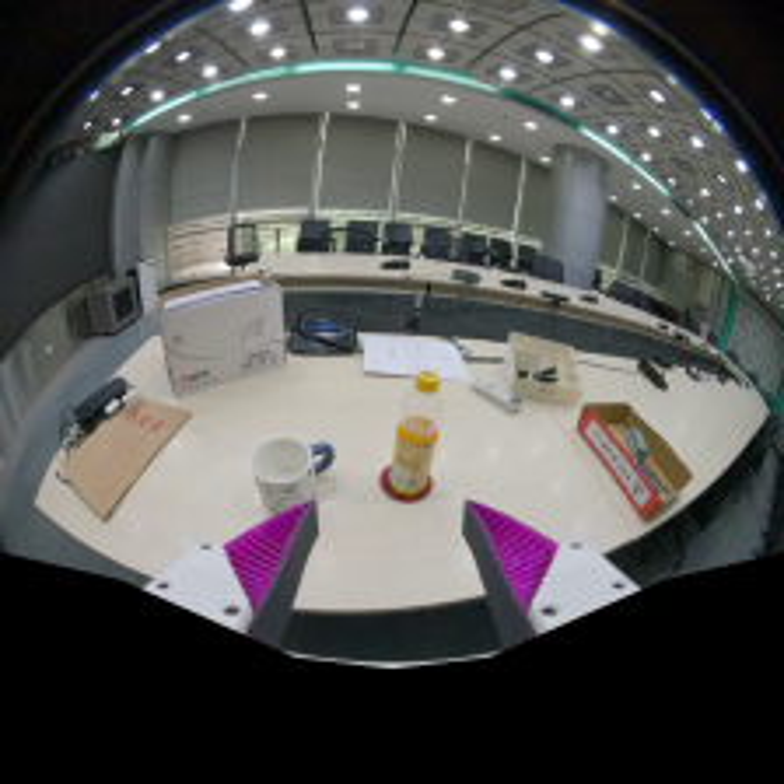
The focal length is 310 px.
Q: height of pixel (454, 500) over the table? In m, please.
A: roughly 0.000 m
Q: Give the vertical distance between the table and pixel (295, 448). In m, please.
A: roughly 0.067 m
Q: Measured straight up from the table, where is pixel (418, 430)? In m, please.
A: roughly 0.145 m
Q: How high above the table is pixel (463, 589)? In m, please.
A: roughly 0.000 m
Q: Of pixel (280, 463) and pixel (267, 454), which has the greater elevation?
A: pixel (267, 454)
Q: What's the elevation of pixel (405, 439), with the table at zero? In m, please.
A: roughly 0.125 m
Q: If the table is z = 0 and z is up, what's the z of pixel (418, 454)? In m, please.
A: roughly 0.102 m
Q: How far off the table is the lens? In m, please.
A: roughly 0.406 m
